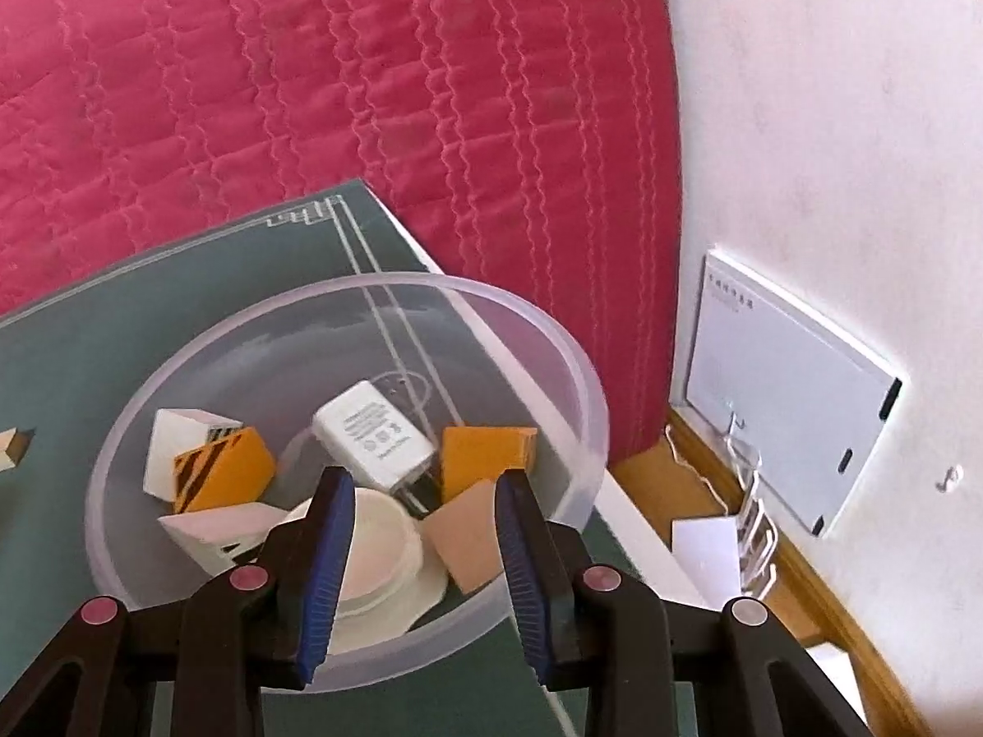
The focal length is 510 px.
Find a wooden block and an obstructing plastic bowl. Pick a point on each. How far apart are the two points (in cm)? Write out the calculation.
Wooden block: pixel (476, 454), depth: about 18.3 cm
Obstructing plastic bowl: pixel (453, 351), depth: about 27.7 cm
Gap across the image: about 3.8 cm
Depth gap = 27.7 - 18.3 = 9.4 cm
Straight-line distance = sqrt(gap across the image^2 + depth gap^2) = sqrt(3.8^2 + 9.4^2) = 10.1 cm
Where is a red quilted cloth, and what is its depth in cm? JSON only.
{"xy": [60, 35], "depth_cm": 38.4}
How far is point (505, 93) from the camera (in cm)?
57.8
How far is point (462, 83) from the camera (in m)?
0.56
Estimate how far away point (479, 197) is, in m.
0.64
